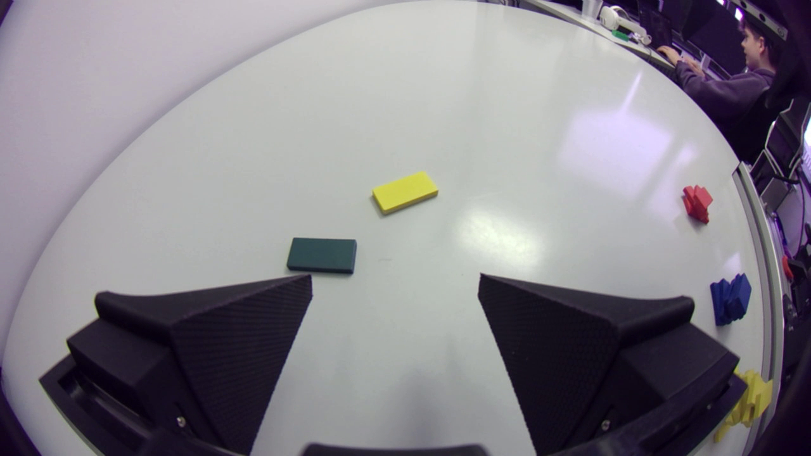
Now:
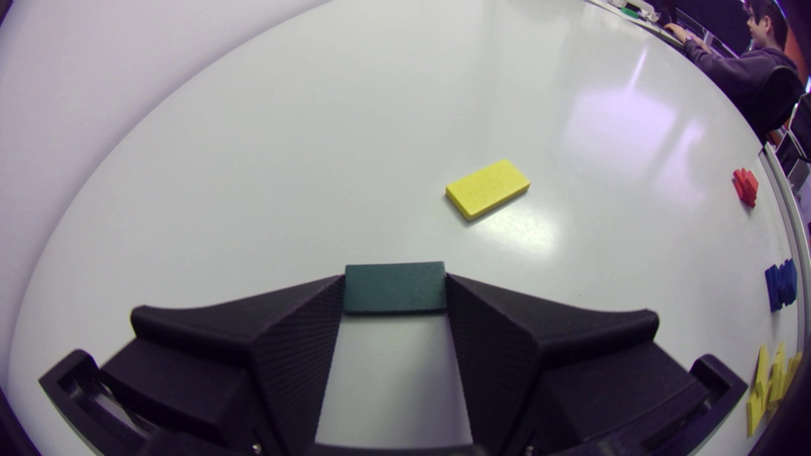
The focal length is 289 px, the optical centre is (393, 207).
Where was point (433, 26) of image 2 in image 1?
[406, 54]
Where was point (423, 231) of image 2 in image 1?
[350, 220]
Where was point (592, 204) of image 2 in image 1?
[495, 209]
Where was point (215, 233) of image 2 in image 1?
[212, 214]
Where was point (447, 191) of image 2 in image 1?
[373, 193]
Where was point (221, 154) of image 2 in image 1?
[221, 158]
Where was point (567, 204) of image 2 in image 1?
[470, 208]
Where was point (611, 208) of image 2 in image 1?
[515, 212]
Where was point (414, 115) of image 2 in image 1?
[365, 135]
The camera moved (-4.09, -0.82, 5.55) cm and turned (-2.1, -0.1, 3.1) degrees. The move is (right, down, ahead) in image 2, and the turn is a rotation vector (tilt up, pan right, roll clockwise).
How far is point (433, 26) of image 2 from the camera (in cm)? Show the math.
Match in image 1: (406, 54)
Lens distortion: too large to triangulate
Estimated depth ≈ 29.4 cm
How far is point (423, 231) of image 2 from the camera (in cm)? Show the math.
Match in image 1: (350, 220)
Lens distortion: small
Corrected for the turn = (350, 220) rotated by (2.1, 0.1, -3.1) degrees = (351, 212)
Parallax in x = 351 − 423 = -72 px
Pixels from centre = 351 − 393 = -42 px
Depth = (focal length × move right − pixels from centre × move ahead) ÷ parallax = (289 × (-4.09) − (-42) × 5.55) ÷ (-72) = (-1182.01 − (-233.1)) ÷ (-72) = -948.91 ÷ (-72) = 13.2 cm
